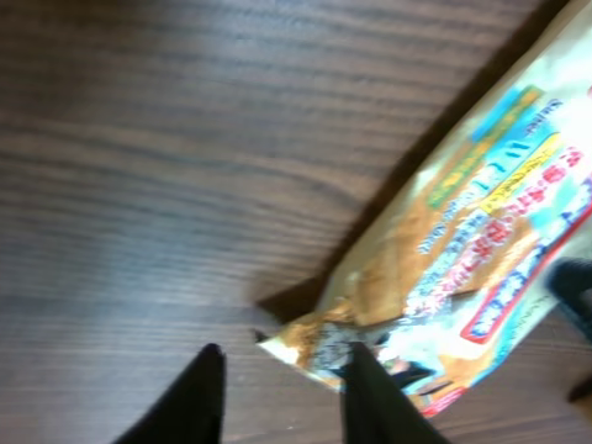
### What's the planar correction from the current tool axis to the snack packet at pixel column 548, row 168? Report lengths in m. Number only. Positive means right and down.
(0.097, -0.028)

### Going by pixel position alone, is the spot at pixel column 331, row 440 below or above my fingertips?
below

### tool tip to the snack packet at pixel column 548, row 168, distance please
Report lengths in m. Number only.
0.120

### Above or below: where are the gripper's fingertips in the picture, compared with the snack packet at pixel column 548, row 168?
below

